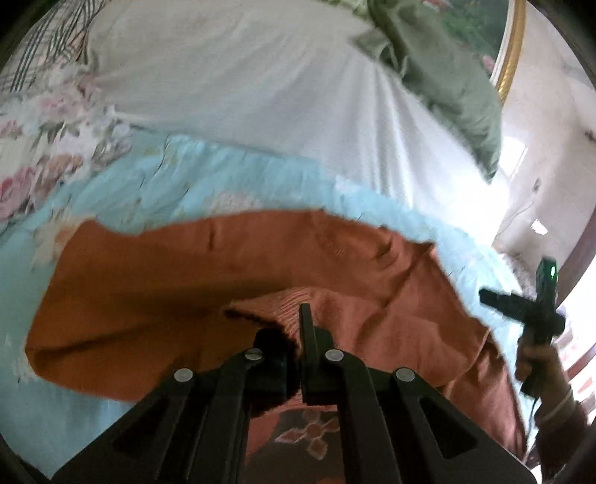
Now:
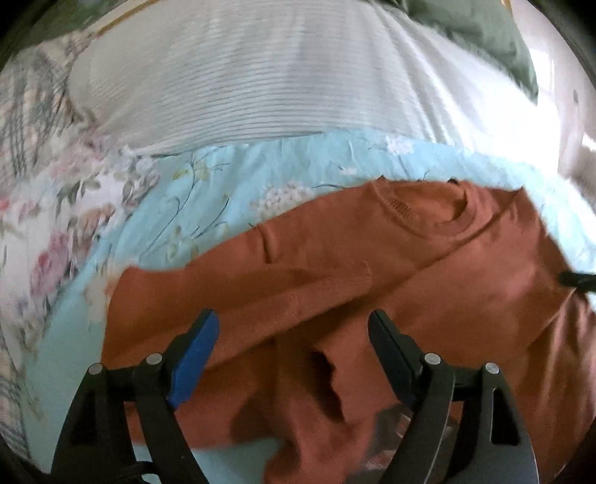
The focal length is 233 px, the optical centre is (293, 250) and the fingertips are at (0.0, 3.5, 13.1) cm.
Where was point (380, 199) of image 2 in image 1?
[315, 227]
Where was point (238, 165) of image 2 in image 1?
[203, 161]
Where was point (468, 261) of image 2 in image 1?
[379, 295]
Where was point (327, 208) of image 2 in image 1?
[269, 221]
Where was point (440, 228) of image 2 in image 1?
[360, 263]
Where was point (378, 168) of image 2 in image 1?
[321, 200]
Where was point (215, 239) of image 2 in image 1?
[169, 219]
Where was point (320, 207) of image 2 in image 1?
[263, 219]
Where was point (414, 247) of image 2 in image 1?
[334, 271]
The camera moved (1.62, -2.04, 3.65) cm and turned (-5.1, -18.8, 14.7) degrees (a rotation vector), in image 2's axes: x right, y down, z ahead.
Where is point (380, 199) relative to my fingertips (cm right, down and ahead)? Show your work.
Match in image 1: (315, 227)
Lens distortion: too large to triangulate
Depth by eye ≈ 25.0 cm
Right of the camera ≈ 10.0 cm
Down from the camera ≈ -5.8 cm
From the fingertips = (right, down, depth) - fingertips = (10.0, -5.8, 25.0) - (0.0, 3.5, 13.1) = (10.0, -9.3, 11.9) cm
Between the fingers? no
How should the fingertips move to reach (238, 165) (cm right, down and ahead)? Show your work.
Match in image 1: (203, 161)
Lens distortion: too large to triangulate
Depth by eye ≈ 32.7 cm
Right of the camera ≈ -8.4 cm
Down from the camera ≈ -12.8 cm
From the fingertips = (right, down, depth) - fingertips = (-8.4, -12.8, 32.7) - (0.0, 3.5, 13.1) = (-8.4, -16.3, 19.6) cm
Between the fingers? no
